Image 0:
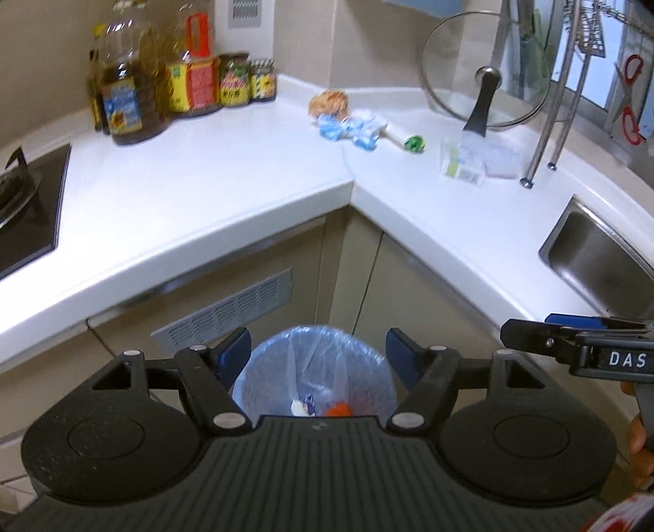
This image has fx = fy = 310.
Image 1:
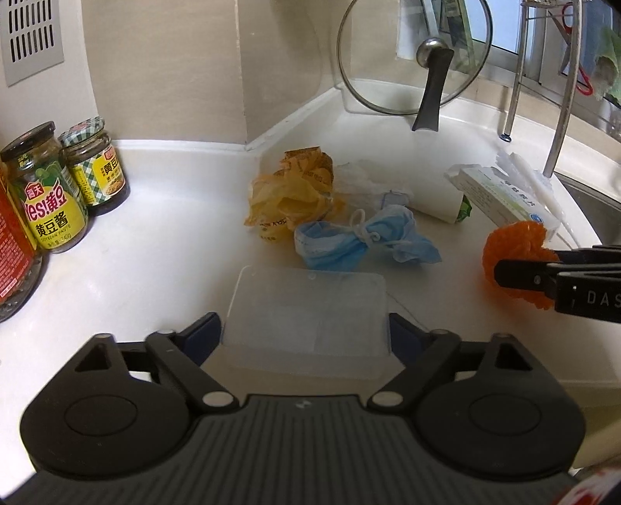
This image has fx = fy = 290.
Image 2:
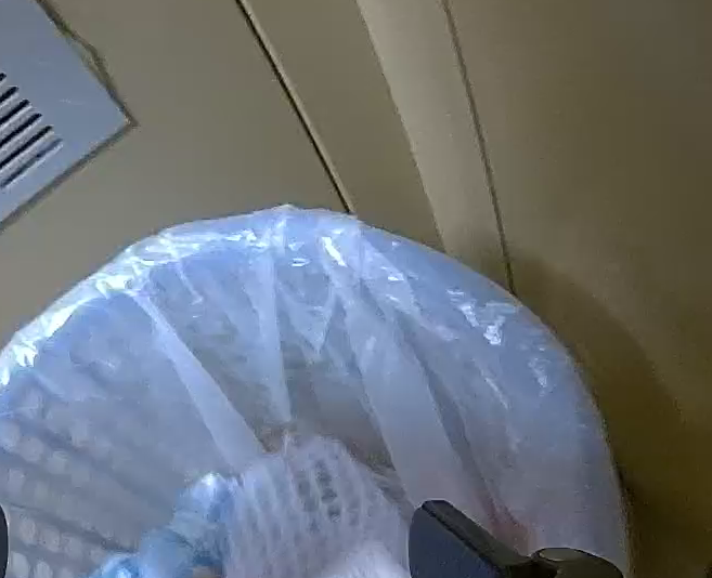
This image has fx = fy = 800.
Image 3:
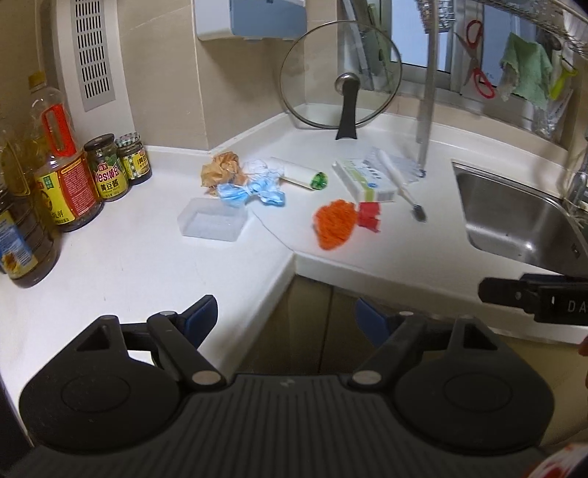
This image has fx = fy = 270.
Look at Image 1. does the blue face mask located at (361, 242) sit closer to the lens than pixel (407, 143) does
yes

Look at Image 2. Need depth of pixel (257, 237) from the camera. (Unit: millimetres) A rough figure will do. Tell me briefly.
Its depth is about 276 millimeters.

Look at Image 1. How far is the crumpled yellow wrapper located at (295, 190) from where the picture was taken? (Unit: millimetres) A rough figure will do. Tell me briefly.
Roughly 172 millimeters.

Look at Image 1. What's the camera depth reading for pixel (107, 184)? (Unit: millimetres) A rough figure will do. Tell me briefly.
256 millimeters, roughly.

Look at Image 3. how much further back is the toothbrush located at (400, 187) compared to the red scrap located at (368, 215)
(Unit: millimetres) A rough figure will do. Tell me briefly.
By about 70 millimeters.

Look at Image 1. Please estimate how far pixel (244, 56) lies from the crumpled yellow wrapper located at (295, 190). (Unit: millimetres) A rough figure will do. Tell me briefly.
My estimate is 127 millimeters.

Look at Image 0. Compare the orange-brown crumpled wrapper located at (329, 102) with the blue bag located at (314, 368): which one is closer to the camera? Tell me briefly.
The orange-brown crumpled wrapper is nearer the lens.

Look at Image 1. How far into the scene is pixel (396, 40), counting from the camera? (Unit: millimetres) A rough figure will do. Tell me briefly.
Looks like 486 millimeters.

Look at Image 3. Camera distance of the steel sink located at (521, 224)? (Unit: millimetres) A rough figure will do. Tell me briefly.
Close to 572 millimeters.

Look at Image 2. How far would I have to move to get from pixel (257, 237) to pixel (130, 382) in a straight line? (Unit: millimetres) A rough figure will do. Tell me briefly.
85 millimeters or so.

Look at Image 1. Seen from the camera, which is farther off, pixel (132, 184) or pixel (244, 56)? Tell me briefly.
My answer is pixel (132, 184).

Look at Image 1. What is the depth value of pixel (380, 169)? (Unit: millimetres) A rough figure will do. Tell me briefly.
272 millimeters from the camera.

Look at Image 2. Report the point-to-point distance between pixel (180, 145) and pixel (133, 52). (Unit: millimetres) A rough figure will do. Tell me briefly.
Approximately 51 millimeters.

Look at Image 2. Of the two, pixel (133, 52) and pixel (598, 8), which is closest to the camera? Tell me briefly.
Pixel (598, 8) sits closer.

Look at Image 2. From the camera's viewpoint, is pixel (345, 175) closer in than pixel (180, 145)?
no

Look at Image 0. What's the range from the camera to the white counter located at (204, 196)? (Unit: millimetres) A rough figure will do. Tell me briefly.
It's about 344 millimeters away.

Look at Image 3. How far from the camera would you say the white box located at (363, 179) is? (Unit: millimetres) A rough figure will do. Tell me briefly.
Somewhere near 438 millimeters.

